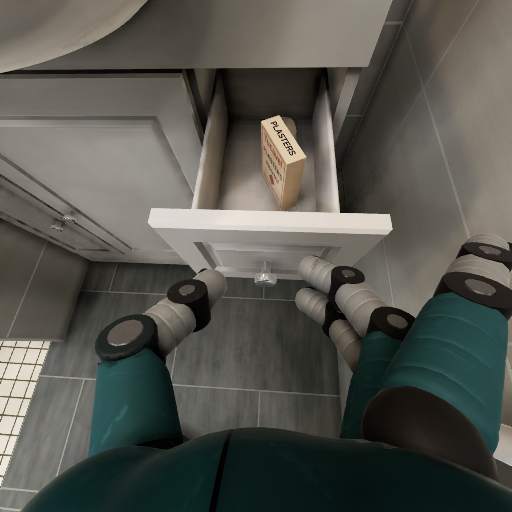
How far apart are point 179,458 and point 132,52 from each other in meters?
0.346

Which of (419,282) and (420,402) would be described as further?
(419,282)

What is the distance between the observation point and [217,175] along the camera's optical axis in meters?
0.355

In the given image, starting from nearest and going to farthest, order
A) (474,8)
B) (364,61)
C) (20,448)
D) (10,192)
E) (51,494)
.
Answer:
(51,494)
(364,61)
(474,8)
(10,192)
(20,448)

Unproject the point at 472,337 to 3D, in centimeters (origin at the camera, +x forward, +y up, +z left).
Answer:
(5.0, -1.8, -4.8)

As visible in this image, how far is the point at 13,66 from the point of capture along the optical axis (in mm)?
190

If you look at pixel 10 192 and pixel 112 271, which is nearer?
pixel 10 192

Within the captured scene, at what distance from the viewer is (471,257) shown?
0.084 meters

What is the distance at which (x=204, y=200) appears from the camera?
0.290 m

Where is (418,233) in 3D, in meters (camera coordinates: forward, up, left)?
(0.388, 0.038, -0.275)

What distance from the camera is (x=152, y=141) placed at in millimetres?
350

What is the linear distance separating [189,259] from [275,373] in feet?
2.178

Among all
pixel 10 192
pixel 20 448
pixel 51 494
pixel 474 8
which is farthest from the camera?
pixel 20 448

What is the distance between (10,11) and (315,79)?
34.8cm

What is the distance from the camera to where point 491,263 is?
79 mm

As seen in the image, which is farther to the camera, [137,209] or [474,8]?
[137,209]

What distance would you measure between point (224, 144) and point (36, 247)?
748 mm

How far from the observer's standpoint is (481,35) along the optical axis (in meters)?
0.282

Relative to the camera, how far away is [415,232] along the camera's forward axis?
0.396 m

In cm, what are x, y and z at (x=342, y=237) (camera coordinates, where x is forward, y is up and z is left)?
(19.2, 1.5, -7.2)

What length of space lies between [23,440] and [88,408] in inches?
8.30

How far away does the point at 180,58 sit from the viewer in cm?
24.7

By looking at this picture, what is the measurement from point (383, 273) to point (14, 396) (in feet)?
4.015
